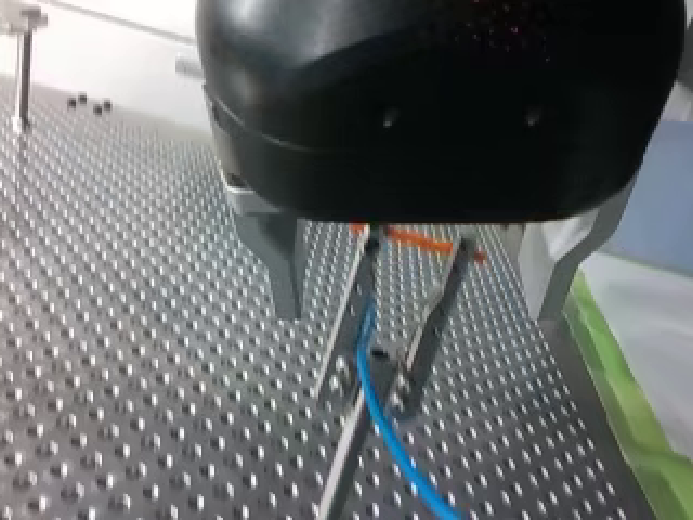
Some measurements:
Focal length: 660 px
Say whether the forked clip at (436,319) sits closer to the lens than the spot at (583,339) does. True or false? true
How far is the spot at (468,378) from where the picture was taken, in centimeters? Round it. The spot at (468,378) sits 45 cm from the camera.
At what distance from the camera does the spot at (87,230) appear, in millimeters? In this image, the depth of the spot at (87,230) is roughly 499 mm.
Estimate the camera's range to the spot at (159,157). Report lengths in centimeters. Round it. The spot at (159,157) has a depth from the camera of 70 cm.
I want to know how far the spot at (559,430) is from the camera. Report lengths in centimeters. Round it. The camera sees the spot at (559,430) at a depth of 42 cm.
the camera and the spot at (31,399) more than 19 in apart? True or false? false
